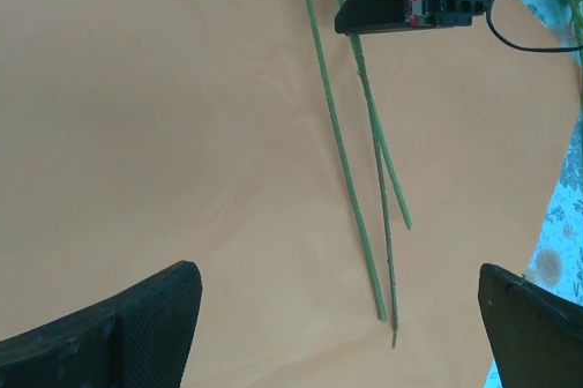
> What forward advance puts the fingertips level with the paper at pixel [151, 133]? Reply in plain English.
Close to 155 mm.
> Do we move right or left to line up with the paper at pixel [151, 133]? Reply in plain English.
Hmm, left.
> If the gripper were to line up with the green stem at pixel [382, 311], would it shift left or right? Reply in plain English.
Pretty sure it's right.
> Along the approach vector, what's the offset from the TCP to the green stem at pixel [382, 311]? Reply in plain English.
95 mm or so.
